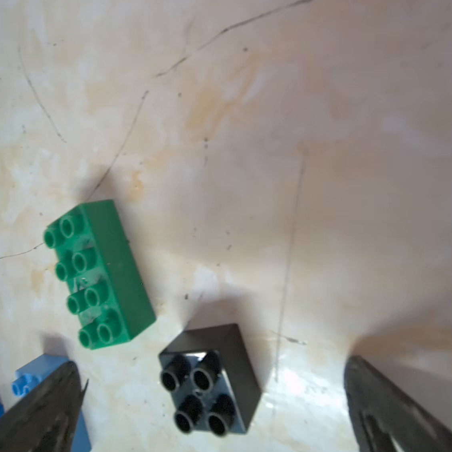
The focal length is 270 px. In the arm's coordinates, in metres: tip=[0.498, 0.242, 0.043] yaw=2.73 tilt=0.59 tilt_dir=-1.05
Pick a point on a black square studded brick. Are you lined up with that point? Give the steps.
Black square studded brick: pixel (211, 388)
Going straight down, the gripper lands at: (220, 367)
Gap right in the image ~ -0.002 m
Gap up in the image ~ -0.006 m
Image right, in the arm's axes = (cos(yaw), sin(yaw)) = (cos(2.73), sin(2.73)) = (-0.916, 0.400)
Image up, in the arm's axes = (-sin(yaw), cos(yaw)) = (-0.400, -0.916)
Move = gap right * image right + gap up * image up = -0.002 * (-0.916, 0.400) + (-0.006) * (-0.400, -0.916) = (0.004, 0.005) m
Goal = tip + move = (0.498, 0.242) + (0.004, 0.005) = (0.502, 0.247) m
Distance to move = sqrt(0.004**2 + 0.005**2) = 0.006 m
Lined up (within 0.02 m)? 0.006 < 0.02, so yes
